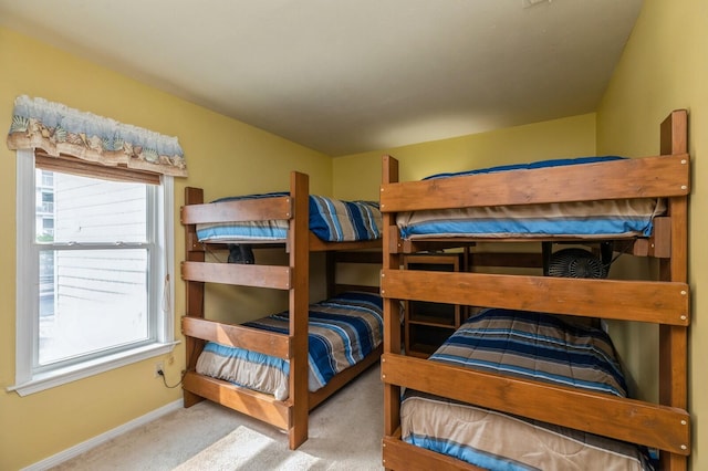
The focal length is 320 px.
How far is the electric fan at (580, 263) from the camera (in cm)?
173.1
